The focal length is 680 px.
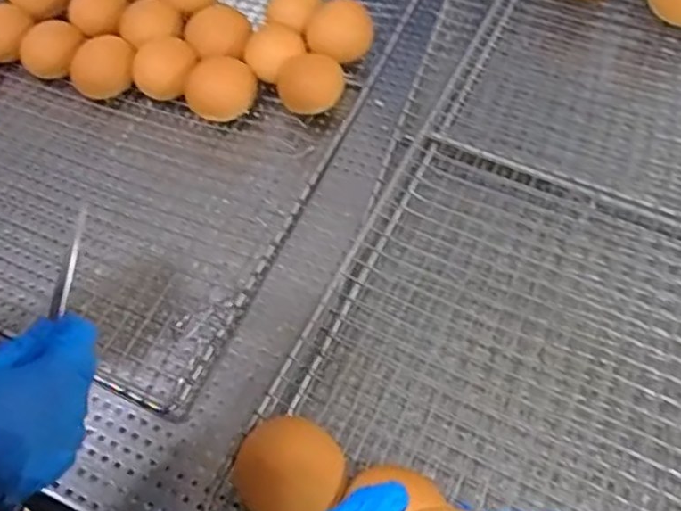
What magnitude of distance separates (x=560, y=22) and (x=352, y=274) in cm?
42.8

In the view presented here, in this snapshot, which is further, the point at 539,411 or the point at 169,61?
the point at 169,61

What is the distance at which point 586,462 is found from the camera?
0.576 m

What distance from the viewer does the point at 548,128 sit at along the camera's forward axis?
0.760 meters

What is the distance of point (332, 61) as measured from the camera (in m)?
0.741

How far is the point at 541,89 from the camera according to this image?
30.83 inches

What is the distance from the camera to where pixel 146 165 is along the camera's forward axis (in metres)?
0.737

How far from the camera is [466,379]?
601 millimetres

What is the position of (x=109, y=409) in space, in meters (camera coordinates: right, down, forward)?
(-0.202, 0.134, 0.584)

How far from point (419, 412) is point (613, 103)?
426 millimetres

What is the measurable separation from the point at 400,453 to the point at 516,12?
54.5cm

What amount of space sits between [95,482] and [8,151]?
15.72 inches

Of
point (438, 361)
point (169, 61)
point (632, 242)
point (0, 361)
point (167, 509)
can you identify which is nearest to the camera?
point (0, 361)

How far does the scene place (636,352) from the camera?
2.055ft

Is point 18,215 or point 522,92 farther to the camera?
point 522,92

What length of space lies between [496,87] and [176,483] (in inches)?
20.92

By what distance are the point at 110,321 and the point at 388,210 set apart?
28.6 centimetres

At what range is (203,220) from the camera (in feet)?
2.283

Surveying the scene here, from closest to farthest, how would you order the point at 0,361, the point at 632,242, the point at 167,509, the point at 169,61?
the point at 0,361
the point at 167,509
the point at 632,242
the point at 169,61

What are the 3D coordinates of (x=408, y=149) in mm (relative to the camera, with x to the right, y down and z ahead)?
(69, -111, 721)

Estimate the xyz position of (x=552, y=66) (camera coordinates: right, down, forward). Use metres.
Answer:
(0.238, -0.216, 0.799)

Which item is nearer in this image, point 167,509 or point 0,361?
point 0,361

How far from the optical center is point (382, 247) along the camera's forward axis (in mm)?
660
